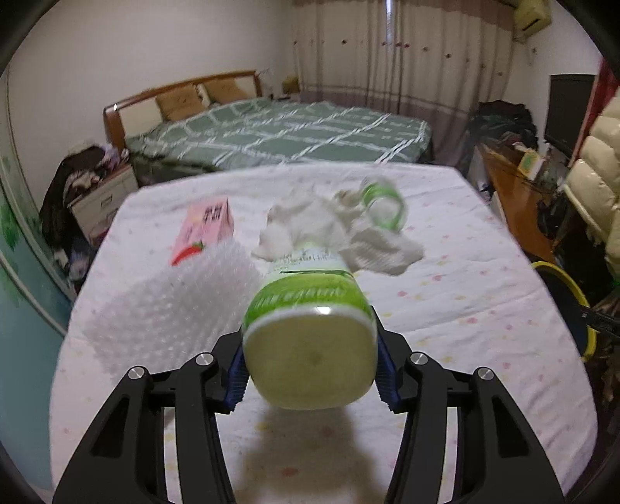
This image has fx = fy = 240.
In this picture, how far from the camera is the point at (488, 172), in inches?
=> 41.9
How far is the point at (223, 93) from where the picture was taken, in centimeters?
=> 194.4
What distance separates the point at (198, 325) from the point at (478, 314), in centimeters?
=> 24.0
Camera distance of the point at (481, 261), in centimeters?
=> 23.3
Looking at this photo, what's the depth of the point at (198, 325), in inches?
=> 5.6
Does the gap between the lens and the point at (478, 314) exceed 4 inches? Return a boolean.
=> True
